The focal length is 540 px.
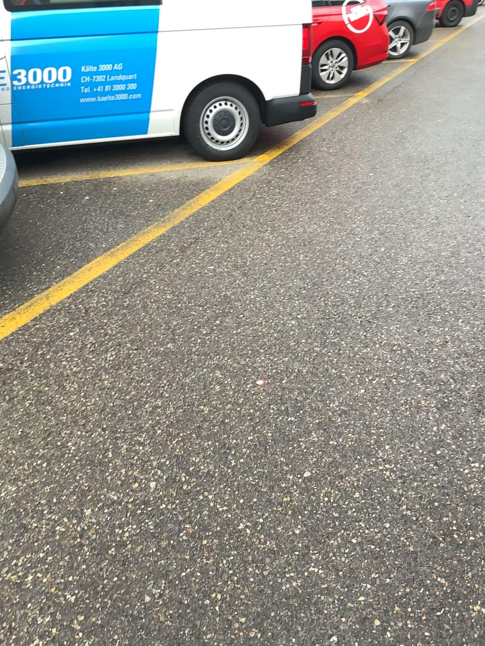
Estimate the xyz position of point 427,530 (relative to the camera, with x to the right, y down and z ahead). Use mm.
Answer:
(570, 658, 1650)

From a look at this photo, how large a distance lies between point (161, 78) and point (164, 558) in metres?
3.75

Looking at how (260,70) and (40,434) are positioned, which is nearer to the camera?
(40,434)

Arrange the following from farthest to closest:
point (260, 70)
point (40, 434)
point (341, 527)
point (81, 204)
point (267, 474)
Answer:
point (260, 70) > point (81, 204) > point (40, 434) > point (267, 474) > point (341, 527)

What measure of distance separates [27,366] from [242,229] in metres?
1.74

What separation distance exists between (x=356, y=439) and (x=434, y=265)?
5.01 ft

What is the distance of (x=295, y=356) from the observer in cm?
241

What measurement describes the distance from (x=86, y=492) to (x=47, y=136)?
3295mm

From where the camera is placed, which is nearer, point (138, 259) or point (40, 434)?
point (40, 434)

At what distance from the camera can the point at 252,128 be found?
4.75 metres

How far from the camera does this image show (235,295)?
287cm

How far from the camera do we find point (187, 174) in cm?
452

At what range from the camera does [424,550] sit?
62.8 inches

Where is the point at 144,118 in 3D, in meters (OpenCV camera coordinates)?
(-0.79, -1.61, 4.37)

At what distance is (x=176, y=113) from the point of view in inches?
174

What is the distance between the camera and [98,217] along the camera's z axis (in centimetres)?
378

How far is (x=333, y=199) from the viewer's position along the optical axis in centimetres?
399

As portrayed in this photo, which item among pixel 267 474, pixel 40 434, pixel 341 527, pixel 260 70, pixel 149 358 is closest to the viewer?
pixel 341 527

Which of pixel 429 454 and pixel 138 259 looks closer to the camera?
pixel 429 454

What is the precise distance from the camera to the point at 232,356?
242cm

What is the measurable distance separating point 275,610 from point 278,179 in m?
3.51

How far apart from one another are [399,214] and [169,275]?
170cm

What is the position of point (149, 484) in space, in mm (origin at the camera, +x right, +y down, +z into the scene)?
(-312, 570, 1814)
